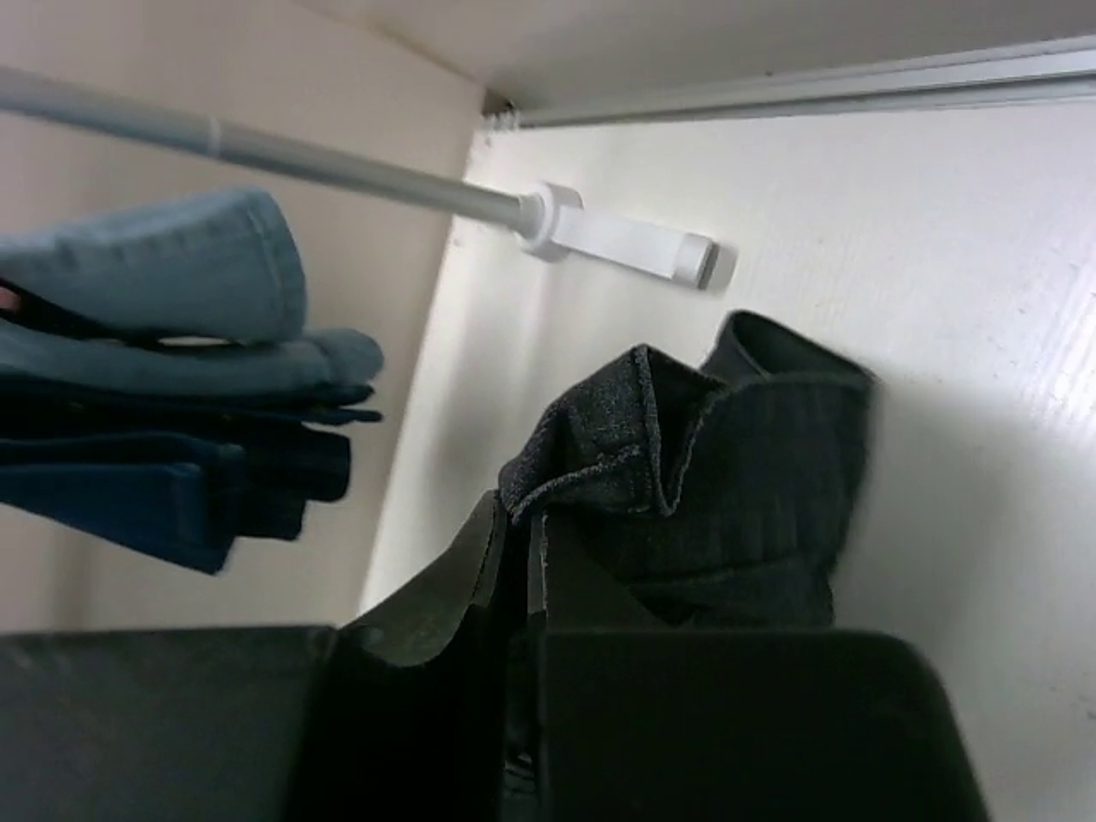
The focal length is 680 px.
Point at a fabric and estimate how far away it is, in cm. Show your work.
Pixel: (208, 264)
Edges: (153, 204), (153, 338)
Span in the image = 338 − 204 = 134 px
True span ≈ 6.9 cm
Distance = focal length × true span ÷ span in the image = 680 × 6.9 ÷ 134 = 35.0 cm
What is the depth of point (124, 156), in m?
0.531
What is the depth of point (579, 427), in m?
0.137
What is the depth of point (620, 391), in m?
0.136
